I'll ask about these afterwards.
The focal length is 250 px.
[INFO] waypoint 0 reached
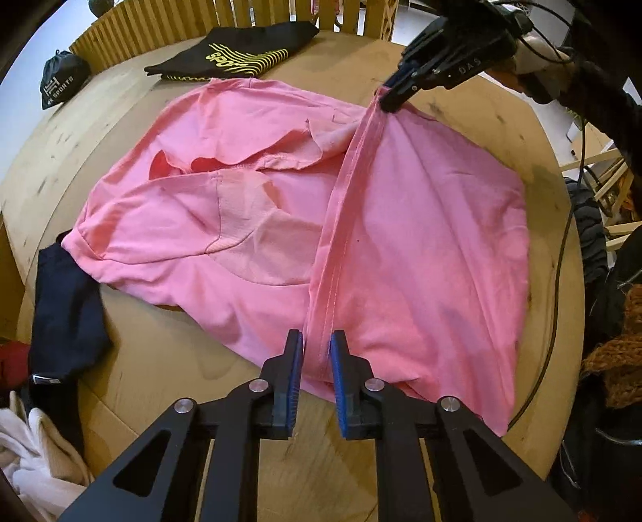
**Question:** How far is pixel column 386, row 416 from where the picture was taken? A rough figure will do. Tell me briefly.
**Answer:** 6 cm or so.

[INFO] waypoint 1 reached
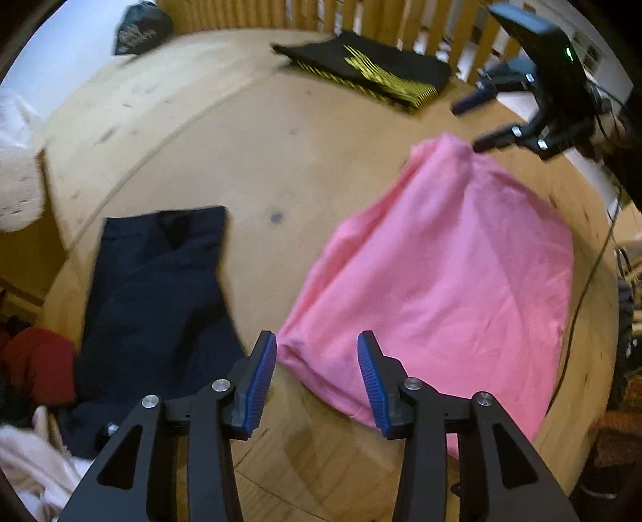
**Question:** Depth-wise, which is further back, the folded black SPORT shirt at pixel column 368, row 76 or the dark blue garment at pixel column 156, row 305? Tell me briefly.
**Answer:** Looks like the folded black SPORT shirt.

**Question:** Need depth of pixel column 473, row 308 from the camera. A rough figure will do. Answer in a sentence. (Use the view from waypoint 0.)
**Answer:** Pixel column 473, row 308 sits about 13 cm away.

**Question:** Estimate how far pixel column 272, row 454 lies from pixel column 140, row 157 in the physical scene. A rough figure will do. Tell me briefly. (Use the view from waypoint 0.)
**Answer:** Around 35 cm.

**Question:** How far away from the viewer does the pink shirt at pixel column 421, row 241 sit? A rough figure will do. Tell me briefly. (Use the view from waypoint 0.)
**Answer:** Around 16 cm.

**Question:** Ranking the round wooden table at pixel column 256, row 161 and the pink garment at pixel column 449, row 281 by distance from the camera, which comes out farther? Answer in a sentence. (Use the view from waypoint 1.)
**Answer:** The round wooden table is further.

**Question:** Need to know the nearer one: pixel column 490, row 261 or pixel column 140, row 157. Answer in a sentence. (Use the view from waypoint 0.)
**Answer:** I'd say pixel column 490, row 261.

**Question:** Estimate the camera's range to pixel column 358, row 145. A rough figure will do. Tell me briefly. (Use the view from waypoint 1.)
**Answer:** Roughly 23 cm from the viewpoint.

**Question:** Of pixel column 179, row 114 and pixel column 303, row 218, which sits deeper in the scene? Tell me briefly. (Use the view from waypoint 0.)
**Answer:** pixel column 179, row 114

